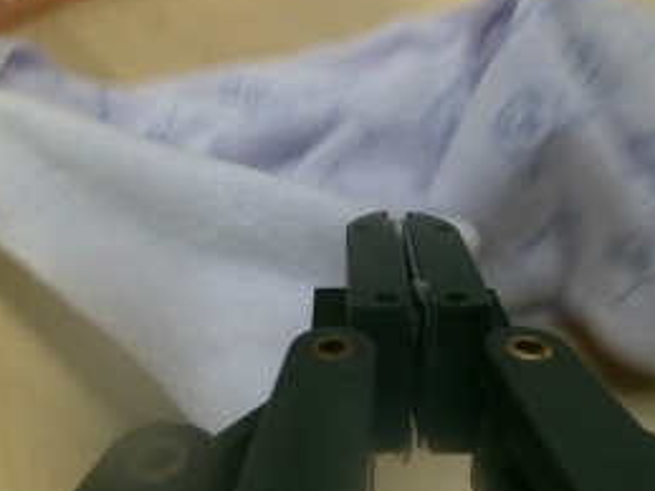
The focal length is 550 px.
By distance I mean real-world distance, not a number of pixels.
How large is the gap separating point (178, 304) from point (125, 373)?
7.0cm

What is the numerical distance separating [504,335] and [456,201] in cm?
12.8

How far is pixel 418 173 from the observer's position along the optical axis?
0.235m

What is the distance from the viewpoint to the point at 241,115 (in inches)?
10.95

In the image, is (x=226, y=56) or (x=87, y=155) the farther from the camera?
(x=226, y=56)

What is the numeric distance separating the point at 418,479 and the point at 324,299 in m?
0.126

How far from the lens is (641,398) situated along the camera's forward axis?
196mm

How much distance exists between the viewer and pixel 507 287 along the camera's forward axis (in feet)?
0.662

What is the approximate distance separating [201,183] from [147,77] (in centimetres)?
20.7

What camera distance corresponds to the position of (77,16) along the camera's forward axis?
0.391 meters

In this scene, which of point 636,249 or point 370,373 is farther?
point 636,249

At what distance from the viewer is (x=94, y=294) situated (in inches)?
7.12

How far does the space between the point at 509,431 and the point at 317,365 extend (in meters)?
0.023

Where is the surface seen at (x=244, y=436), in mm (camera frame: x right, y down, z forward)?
(-9, 21, 62)

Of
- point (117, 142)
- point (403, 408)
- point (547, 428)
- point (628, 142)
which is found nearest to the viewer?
point (547, 428)

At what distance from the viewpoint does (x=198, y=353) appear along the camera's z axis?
16.8cm

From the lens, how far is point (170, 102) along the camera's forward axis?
0.977ft

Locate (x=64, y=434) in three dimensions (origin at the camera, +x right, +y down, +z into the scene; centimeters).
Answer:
(-9.8, 7.0, 21.1)

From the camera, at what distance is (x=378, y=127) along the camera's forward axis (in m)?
0.248

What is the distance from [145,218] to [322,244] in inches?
2.36

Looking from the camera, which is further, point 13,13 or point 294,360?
point 13,13

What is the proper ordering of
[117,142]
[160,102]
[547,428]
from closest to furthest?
[547,428]
[117,142]
[160,102]

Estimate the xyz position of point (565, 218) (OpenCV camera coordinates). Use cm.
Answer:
(8.7, -1.0, 19.8)
